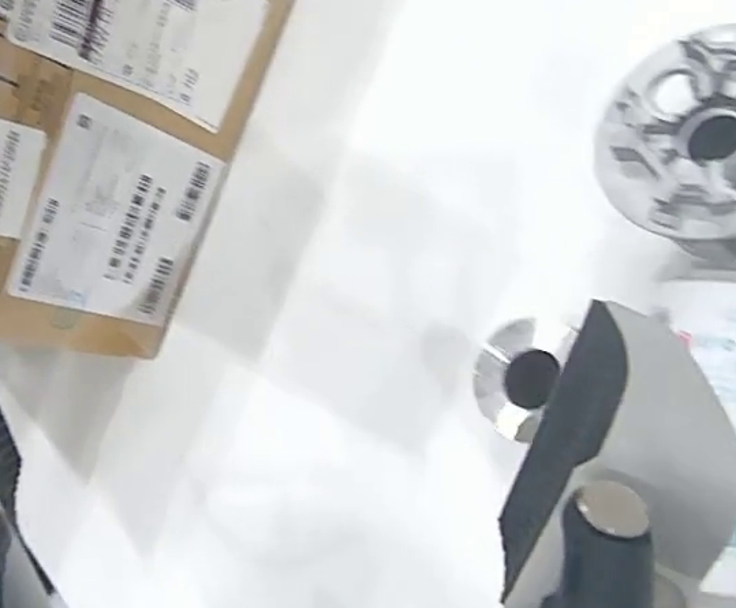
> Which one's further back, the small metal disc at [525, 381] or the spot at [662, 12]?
the spot at [662, 12]
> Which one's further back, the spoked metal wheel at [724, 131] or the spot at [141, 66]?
the spot at [141, 66]
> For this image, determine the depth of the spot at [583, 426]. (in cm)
9.4 centimeters
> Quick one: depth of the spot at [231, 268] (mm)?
349 millimeters
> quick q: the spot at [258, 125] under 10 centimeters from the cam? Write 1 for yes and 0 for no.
0
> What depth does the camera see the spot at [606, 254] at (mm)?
240 millimeters
